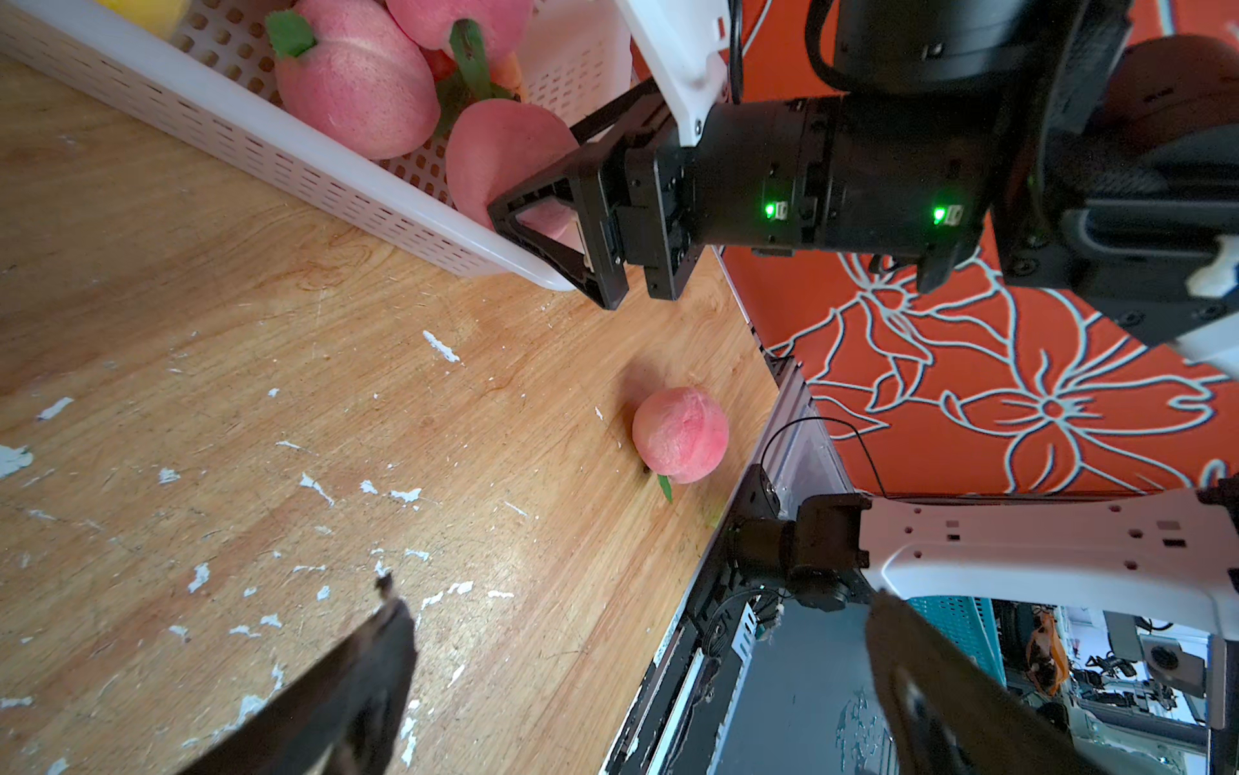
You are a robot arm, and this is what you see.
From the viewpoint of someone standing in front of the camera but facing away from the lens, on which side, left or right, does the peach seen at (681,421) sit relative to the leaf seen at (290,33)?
right

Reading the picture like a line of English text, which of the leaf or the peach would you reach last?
the peach

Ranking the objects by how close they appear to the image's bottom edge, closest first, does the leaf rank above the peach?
no

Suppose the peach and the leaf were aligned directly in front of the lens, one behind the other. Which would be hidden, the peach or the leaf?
the peach

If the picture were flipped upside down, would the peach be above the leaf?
yes

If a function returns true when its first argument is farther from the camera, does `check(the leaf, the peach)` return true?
no

